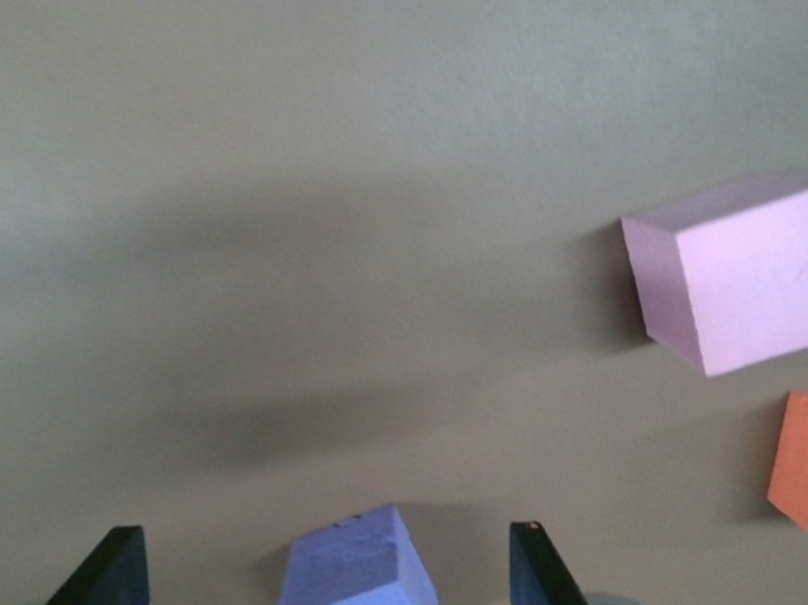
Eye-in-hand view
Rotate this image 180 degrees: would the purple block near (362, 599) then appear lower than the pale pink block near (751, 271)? no
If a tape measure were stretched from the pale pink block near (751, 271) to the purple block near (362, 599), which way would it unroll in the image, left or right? left
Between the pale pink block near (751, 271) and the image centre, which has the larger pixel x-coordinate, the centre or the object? the object
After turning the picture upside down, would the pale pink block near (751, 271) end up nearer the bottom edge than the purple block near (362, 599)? yes
